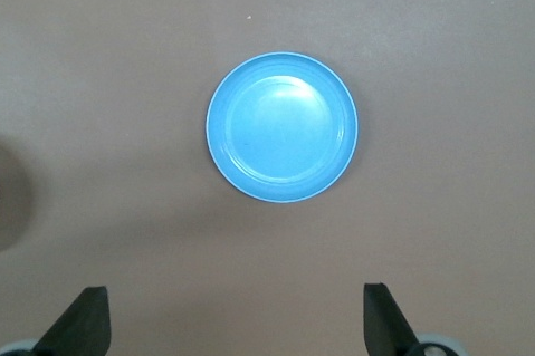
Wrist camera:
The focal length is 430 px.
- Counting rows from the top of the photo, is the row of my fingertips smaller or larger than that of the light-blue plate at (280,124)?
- The row number is larger for the fingertips.
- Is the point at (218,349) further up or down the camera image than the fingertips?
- In the camera image, the point at (218,349) appears further down.
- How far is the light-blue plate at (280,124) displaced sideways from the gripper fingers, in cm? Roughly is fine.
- About 4 centimetres to the right.
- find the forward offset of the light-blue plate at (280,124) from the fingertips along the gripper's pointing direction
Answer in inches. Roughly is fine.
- Around 16 inches forward.
